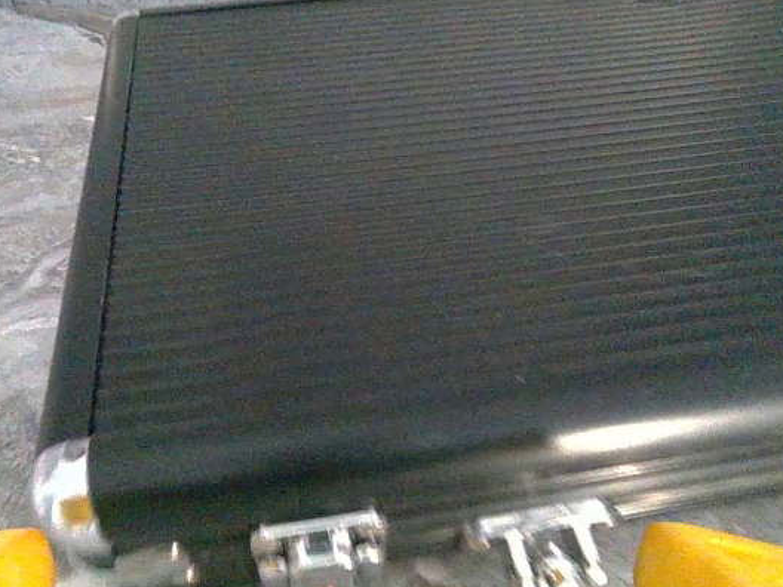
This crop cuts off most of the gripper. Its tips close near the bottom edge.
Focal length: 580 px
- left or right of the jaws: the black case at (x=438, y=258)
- The black case at (x=438, y=258)? right.
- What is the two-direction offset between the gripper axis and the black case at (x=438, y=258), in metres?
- Move the gripper 0.022 metres right and 0.033 metres up.
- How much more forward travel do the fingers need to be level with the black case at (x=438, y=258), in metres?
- Estimated 0.056 metres.
